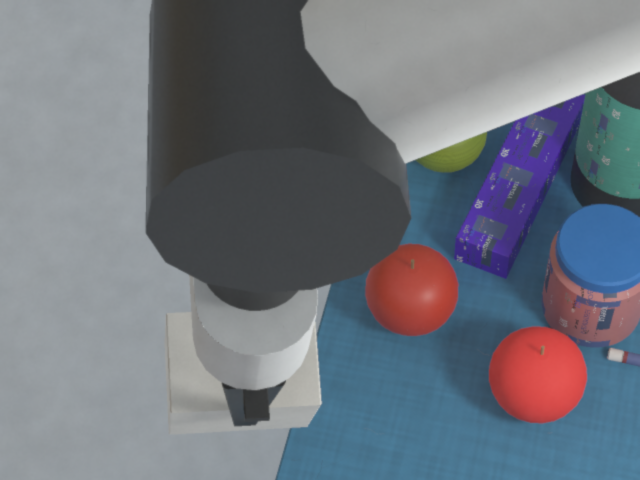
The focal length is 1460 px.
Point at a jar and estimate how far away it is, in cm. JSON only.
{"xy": [594, 276], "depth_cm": 107.8}
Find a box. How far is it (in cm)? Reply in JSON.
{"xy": [517, 187], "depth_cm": 119.9}
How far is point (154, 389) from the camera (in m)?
1.825
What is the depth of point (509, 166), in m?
1.210
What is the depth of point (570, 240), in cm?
109.6
